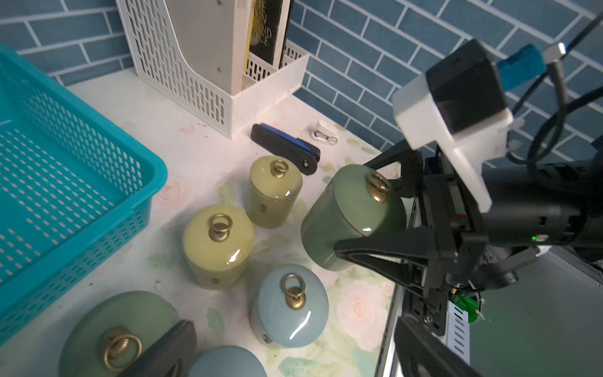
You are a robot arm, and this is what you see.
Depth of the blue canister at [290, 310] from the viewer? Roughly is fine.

215mm

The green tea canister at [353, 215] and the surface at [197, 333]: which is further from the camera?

The surface at [197, 333]

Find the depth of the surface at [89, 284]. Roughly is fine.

257mm

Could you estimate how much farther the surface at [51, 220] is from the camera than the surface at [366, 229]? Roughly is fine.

104mm

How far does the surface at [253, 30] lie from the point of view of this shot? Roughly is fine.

460mm

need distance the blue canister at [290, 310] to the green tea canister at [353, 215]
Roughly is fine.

113mm

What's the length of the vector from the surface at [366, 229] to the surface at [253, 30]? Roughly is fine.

491mm

